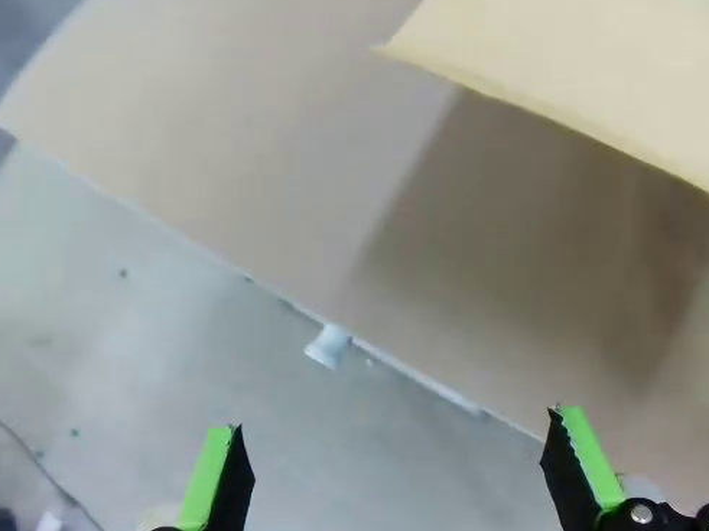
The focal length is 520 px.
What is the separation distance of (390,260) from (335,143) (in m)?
0.075

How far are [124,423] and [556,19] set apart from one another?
1.240 meters

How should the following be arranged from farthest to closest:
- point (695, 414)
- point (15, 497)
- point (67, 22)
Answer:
point (15, 497) → point (67, 22) → point (695, 414)

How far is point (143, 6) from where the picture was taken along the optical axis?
1.122ft

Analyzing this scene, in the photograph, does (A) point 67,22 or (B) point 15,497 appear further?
(B) point 15,497

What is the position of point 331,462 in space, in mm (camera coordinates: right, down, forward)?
(-51, 420, 1065)

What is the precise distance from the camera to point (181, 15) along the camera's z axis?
0.333 metres

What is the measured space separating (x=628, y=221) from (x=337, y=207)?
0.157 metres

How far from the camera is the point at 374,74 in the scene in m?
0.298

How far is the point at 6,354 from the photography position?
1212 millimetres

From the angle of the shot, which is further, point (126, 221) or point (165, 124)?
point (126, 221)

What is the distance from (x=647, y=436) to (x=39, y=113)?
43.4 centimetres

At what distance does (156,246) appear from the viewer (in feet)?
4.116

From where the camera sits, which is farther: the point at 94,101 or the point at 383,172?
the point at 94,101

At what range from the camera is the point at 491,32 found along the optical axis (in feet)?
0.514

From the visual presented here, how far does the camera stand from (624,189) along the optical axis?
0.260 m

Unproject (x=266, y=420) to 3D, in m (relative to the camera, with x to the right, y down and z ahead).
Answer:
(-0.195, 0.339, 1.106)

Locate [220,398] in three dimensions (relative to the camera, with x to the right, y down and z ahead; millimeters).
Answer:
(-305, 298, 1129)

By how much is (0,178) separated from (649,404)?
5.802 ft

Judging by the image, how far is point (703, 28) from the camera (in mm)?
162

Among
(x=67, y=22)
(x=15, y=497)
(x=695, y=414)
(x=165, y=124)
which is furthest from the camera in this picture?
(x=15, y=497)

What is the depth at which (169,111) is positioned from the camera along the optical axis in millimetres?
306

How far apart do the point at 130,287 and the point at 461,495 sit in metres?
0.921
